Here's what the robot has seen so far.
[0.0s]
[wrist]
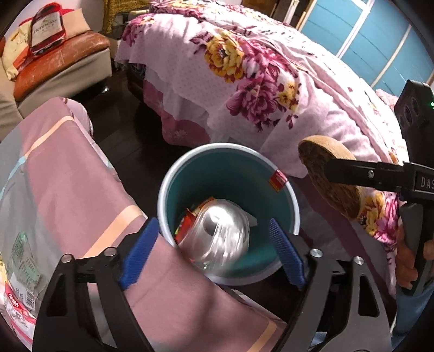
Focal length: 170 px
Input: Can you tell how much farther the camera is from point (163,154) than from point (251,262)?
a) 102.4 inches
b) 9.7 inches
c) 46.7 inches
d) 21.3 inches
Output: d
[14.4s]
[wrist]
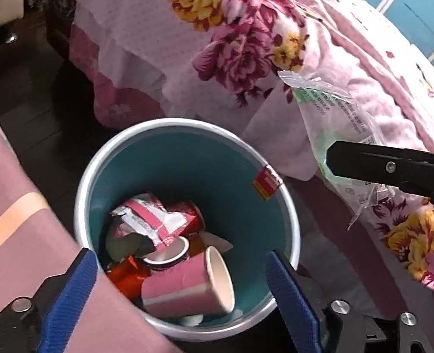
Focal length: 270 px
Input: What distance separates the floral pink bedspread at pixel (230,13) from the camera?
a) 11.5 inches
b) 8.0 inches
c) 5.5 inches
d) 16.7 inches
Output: a
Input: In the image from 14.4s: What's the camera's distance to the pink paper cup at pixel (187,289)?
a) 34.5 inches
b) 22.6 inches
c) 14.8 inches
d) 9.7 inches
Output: d
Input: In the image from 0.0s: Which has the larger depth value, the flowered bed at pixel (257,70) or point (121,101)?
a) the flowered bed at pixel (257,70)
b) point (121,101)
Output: b
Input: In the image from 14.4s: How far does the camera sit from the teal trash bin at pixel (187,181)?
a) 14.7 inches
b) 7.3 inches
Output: a
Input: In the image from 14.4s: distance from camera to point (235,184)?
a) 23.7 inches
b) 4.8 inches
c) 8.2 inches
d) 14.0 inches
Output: d
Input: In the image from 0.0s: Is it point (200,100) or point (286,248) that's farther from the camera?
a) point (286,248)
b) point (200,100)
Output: b
